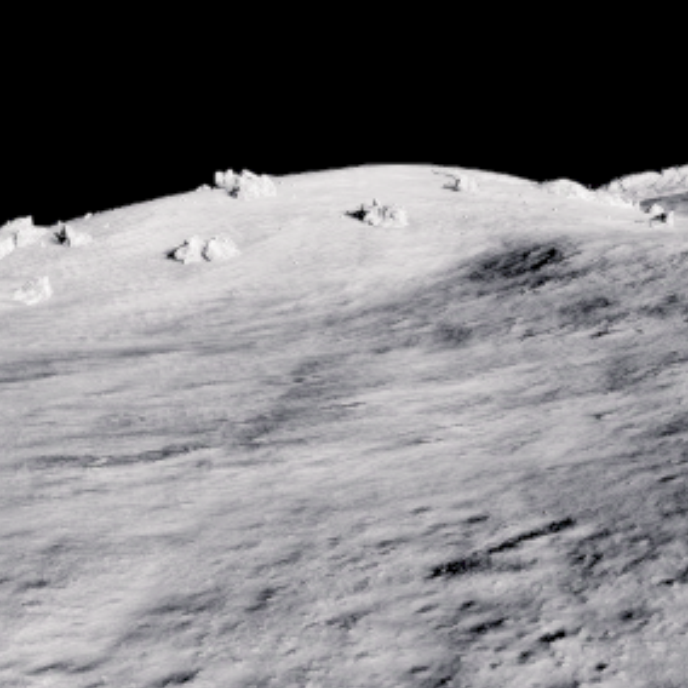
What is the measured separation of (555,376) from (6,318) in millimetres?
49555

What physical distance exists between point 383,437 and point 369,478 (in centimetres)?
341

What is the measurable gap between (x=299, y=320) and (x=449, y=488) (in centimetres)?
4043

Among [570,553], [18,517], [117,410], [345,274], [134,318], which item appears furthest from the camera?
[345,274]

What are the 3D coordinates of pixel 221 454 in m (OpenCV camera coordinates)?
(-3.13, 2.69, 19.17)

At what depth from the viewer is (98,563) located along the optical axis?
41.1ft

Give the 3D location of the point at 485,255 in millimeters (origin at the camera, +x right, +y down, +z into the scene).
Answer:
(13251, -8939, 79734)

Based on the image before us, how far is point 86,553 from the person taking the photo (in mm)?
12882

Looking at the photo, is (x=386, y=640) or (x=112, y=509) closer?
(x=386, y=640)

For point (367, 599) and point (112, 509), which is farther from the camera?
point (112, 509)

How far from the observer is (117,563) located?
12557 mm

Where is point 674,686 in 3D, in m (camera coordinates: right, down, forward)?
(3.20, 3.41, 8.97)

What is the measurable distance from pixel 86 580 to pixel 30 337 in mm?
44442

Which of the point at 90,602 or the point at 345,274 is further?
the point at 345,274

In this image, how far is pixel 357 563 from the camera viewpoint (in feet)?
40.9

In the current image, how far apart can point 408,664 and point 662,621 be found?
3108 mm

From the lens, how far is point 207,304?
6755 centimetres

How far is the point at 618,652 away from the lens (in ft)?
31.8

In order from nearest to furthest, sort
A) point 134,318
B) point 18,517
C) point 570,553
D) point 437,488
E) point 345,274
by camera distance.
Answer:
point 570,553 < point 18,517 < point 437,488 < point 134,318 < point 345,274

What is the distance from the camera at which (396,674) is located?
930 centimetres

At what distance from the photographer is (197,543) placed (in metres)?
13.5

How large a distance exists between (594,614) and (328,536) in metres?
4.46

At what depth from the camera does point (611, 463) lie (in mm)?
16660
